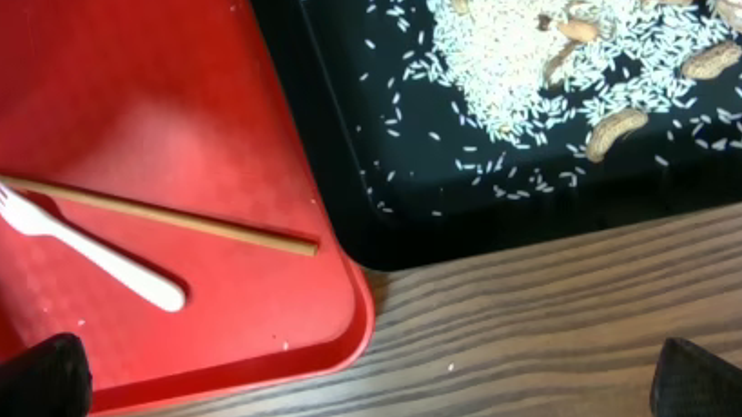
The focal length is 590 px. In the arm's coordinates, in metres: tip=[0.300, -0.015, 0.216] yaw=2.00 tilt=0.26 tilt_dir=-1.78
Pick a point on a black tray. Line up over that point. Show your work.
Black tray: at (338, 60)
Where the gripper would land: (464, 104)
Gap right in the picture ≈ -0.067 m
Gap up in the picture ≈ 0.021 m
Picture right, in the arm's axes = (cos(yaw), sin(yaw)) = (cos(2.00), sin(2.00)) = (-0.416, 0.909)
Picture up, in the arm's axes = (-sin(yaw), cos(yaw)) = (-0.909, -0.416)
Move = gap right × picture right + gap up × picture up = -0.067 × (-0.416, 0.909) + 0.021 × (-0.909, -0.416) = (0.009, -0.070) m
Goal = tip + move = (0.300, -0.015) + (0.009, -0.070) = (0.309, -0.085) m
Length of the move = √(0.009² + (-0.070)²) = 0.071 m
Lined up already (within 0.02 m)? 0.071 ≥ 0.02, so no
